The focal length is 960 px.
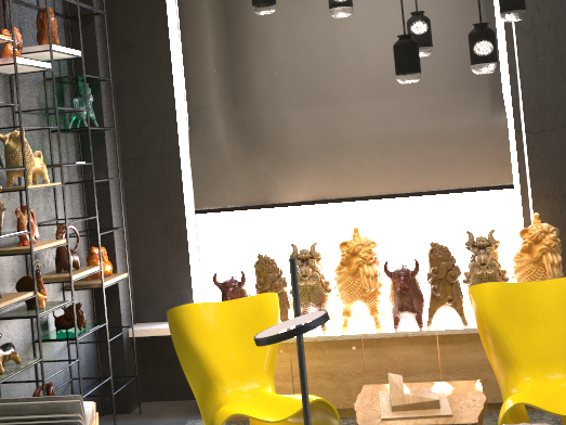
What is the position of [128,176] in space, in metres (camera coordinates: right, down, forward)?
(-1.11, -0.26, 6.80)

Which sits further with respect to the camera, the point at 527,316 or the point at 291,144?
the point at 291,144

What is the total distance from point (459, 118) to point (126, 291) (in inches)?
101

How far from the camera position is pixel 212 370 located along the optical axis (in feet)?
17.4

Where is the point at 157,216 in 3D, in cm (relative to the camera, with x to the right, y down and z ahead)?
(-89, 3, 679)

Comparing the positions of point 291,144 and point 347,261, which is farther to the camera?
point 291,144

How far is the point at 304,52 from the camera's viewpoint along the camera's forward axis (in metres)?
6.53

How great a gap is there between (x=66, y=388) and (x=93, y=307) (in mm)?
706

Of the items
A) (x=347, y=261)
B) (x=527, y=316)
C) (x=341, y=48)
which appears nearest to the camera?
(x=527, y=316)

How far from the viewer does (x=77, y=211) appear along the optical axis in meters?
6.40

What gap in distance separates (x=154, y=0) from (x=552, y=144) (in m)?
2.88

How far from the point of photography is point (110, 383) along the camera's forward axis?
6063mm

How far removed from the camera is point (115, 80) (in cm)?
677

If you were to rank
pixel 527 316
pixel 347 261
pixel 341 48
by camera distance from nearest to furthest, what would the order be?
pixel 527 316, pixel 347 261, pixel 341 48

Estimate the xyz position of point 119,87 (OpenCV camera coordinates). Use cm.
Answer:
(-117, -89, 677)

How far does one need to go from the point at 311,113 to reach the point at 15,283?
232 centimetres

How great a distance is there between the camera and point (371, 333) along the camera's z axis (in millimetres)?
5951

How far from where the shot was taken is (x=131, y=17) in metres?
6.71

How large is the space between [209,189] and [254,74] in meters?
0.87

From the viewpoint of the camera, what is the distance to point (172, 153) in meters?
6.74

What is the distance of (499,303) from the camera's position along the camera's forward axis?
514 cm

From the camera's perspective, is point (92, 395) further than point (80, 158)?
No

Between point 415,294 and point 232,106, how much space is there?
1.84 m
